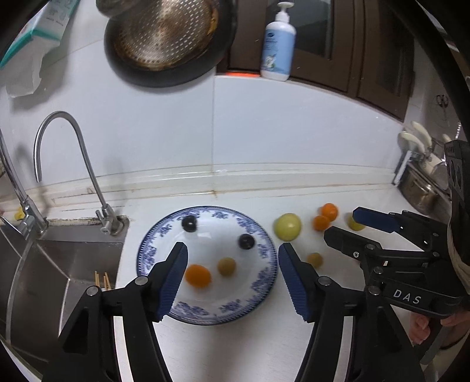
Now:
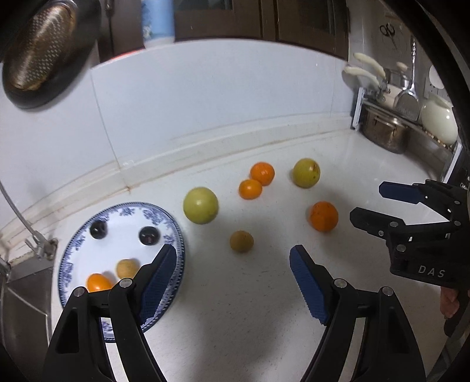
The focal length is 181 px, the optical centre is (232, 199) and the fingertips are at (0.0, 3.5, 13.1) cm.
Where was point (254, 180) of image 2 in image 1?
[325, 217]
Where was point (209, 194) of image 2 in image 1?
[298, 220]
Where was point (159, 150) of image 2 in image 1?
[250, 168]
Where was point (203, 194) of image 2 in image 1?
[295, 219]
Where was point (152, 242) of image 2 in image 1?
[250, 247]
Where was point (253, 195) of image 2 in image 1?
[323, 228]
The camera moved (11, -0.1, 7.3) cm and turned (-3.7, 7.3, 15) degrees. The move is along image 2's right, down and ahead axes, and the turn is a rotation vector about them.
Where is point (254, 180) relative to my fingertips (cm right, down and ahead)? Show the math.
Same point in image 1: (325, 217)
Lens distortion: too large to triangulate
Depth: about 26.9 cm
Right of the camera = (x - centre x) * depth / focal length = (254 - 232) * 26.9 / 181 = 3.3 cm
Down from the camera = (y - centre y) * depth / focal length = (180 - 199) * 26.9 / 181 = -2.8 cm
Offset = (right, down, depth) - fingertips = (3.3, -2.8, 26.9) - (0.0, 3.5, 13.1) = (3.3, -6.3, 13.8) cm
Between the fingers? no
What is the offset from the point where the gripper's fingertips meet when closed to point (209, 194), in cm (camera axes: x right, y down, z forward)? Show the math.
Same point in image 1: (298, 220)
Lens distortion: too large to triangulate
Depth: about 23.5 cm
Right of the camera = (x - centre x) * depth / focal length = (209 - 232) * 23.5 / 181 = -3.0 cm
Down from the camera = (y - centre y) * depth / focal length = (194 - 199) * 23.5 / 181 = -0.6 cm
Offset = (right, down, depth) - fingertips = (-3.0, -0.6, 23.5) - (0.0, 3.5, 13.1) = (-3.0, -4.1, 10.4) cm
Between the fingers? no
